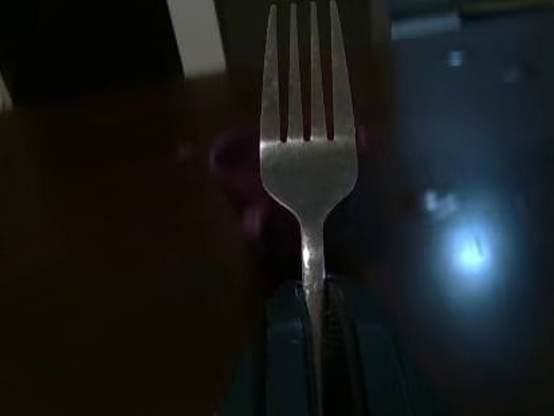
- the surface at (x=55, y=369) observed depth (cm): 27.7
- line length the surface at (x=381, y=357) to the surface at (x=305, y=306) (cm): 1.9
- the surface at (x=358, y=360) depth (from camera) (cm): 7.9
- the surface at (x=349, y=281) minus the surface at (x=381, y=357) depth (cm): 2.4
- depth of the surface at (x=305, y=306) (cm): 9.4
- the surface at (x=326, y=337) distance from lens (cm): 9.2
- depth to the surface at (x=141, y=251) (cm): 36.0
